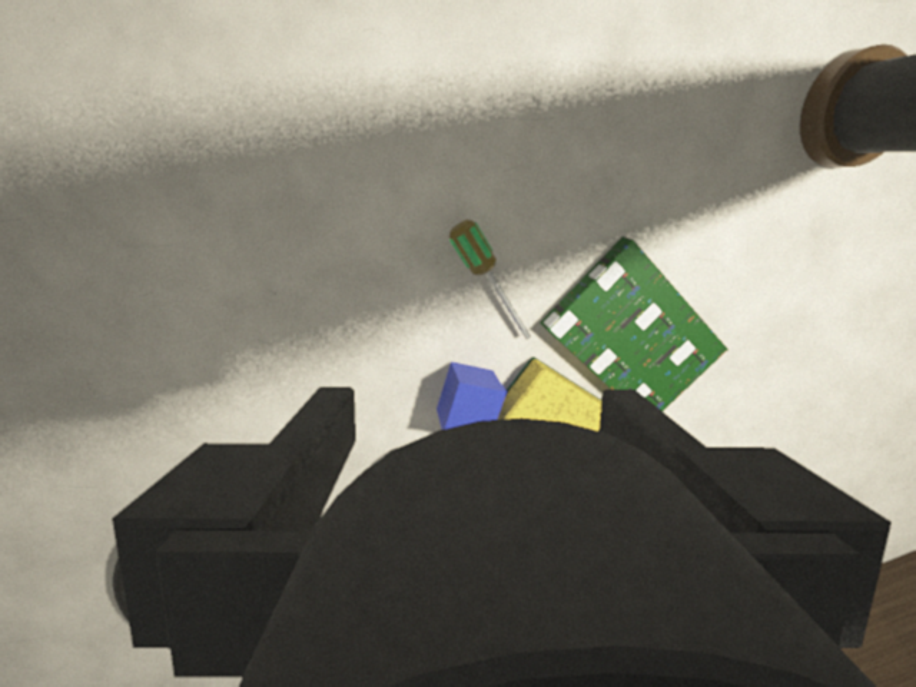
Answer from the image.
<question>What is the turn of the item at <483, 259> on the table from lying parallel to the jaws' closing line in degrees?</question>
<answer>57</answer>
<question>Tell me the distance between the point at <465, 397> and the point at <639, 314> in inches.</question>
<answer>6.6</answer>
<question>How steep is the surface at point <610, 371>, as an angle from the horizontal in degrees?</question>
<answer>0</answer>
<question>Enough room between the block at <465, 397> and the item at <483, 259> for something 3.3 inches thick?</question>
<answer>nope</answer>
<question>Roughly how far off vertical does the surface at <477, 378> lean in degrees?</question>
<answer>0</answer>
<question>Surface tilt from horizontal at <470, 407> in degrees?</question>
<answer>0</answer>
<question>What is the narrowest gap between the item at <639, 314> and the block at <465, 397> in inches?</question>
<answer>2.3</answer>
